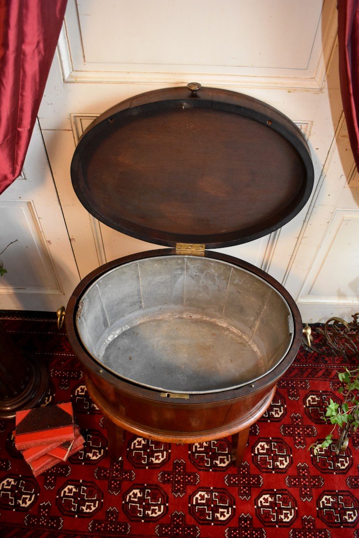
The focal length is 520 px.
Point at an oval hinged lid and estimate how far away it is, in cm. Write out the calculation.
Location: (194, 168)
Opposite edges: (71, 166), (312, 170)
Size in the image = √((312 - 71)² + (170 - 166)²) = 241 px
Actual size ≈ 60.1 cm
Depth = focal length · actual size / size in the image = 520 · 60.1 / 241 = 129.7 cm
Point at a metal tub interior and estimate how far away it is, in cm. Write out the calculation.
Location: (184, 323)
Opposite edges: (76, 315), (292, 331)
Size in the image = √((292 - 76)² + (331 - 315)²) = 217 px
Actual size ≈ 61.3 cm
Depth = focal length · actual size / size in the image = 520 · 61.3 / 217 = 146.9 cm
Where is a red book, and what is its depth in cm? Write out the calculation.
Location: (44, 426)
Opposite edges: (15, 434), (73, 417)
Size in the image = √((73 - 15)² + (434 - 417)²) = 60 px
Actual size ≈ 16.8 cm
Depth = focal length · actual size / size in the image = 520 · 16.8 / 60 = 145.6 cm
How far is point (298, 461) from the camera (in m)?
1.479
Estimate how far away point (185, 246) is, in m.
1.398
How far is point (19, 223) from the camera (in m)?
1.585
